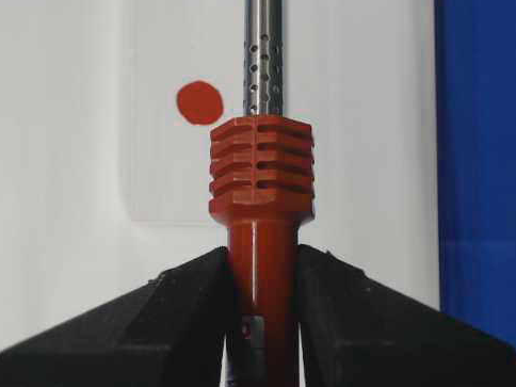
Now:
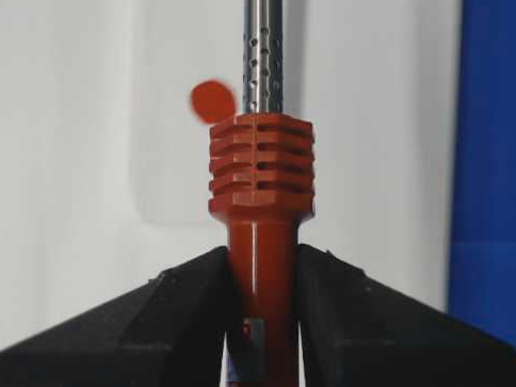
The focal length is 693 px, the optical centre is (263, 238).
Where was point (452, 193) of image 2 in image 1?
[441, 192]
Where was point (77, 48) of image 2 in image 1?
[68, 54]
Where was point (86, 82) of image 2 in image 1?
[77, 87]
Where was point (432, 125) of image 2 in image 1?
[419, 125]
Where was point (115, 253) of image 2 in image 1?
[107, 255]
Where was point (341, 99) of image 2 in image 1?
[329, 101]
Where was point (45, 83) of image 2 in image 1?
[36, 89]
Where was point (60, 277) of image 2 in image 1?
[51, 280]
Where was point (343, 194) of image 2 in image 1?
[333, 194]
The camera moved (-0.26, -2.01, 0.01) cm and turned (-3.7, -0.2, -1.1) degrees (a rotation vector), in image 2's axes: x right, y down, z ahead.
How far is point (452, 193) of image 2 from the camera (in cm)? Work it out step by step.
In image 1: (441, 192)
Lens distortion: small
With the camera's turn undone = (441, 192) rotated by (3.7, 0.2, 1.1) degrees = (446, 150)
Shift in y = 150 − 193 = -43 px
Pixels from centre = 150 − 238 = -88 px
Depth = (focal length × move down − pixels from centre × move ahead) / shift = (693 × (-2.01) − (-88) × 0.01) / (-43) = (-1392.93 − (-0.88)) / (-43) = -1392.05 / (-43) = 32.4 cm
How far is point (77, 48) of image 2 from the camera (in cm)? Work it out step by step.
In image 1: (68, 54)
Lens distortion: small
With the camera's turn undone = (68, 54) rotated by (3.7, 0.2, 1.1) degrees = (71, 2)
Shift in y = 2 − 48 = -46 px
Pixels from centre = 2 − 238 = -236 px
Depth = (focal length × move down − pixels from centre × move ahead) / shift = (693 × (-2.01) − (-236) × 0.01) / (-46) = (-1392.93 − (-2.36)) / (-46) = -1390.57 / (-46) = 30.2 cm
